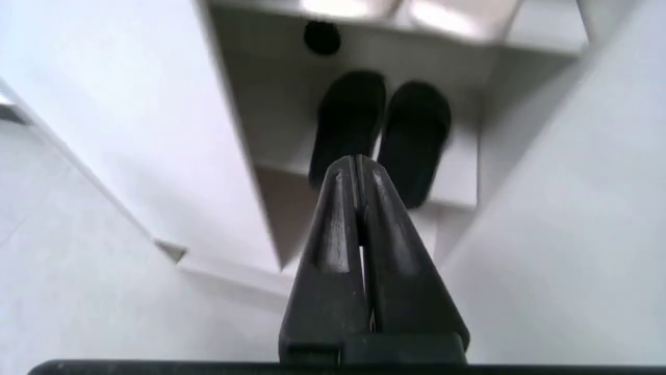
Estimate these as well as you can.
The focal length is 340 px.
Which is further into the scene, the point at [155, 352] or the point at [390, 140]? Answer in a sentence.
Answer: Comparing how far the point at [155, 352] and the point at [390, 140] are from the camera, the farther is the point at [155, 352].
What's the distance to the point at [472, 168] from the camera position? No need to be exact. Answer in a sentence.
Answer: The range from the camera to the point at [472, 168] is 44 cm.
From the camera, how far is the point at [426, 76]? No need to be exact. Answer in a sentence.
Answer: The camera is separated from the point at [426, 76] by 49 cm.
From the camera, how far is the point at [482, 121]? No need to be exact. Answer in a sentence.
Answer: The image puts the point at [482, 121] at a depth of 46 cm.
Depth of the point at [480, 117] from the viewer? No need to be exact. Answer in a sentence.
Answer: The point at [480, 117] sits 46 cm from the camera.
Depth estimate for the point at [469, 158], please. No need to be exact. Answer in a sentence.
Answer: The z-distance from the camera to the point at [469, 158] is 44 cm.
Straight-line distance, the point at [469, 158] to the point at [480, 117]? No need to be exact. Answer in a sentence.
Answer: distance from the point at [469, 158] to the point at [480, 117] is roughly 7 cm
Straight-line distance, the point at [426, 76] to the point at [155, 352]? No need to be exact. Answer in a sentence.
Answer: The straight-line distance between the point at [426, 76] and the point at [155, 352] is 69 cm.
